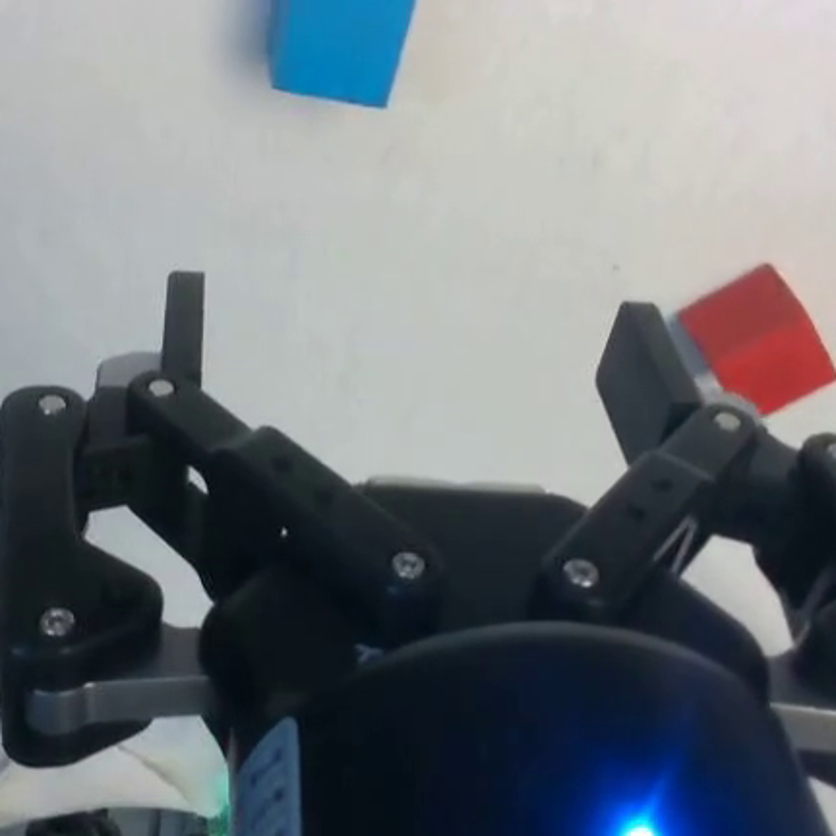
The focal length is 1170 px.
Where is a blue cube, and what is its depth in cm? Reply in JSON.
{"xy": [333, 49], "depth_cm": 47.1}
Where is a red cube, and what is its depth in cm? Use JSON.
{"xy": [751, 328], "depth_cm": 57.8}
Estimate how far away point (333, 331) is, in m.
0.615
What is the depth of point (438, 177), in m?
0.562
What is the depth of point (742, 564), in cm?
73.0
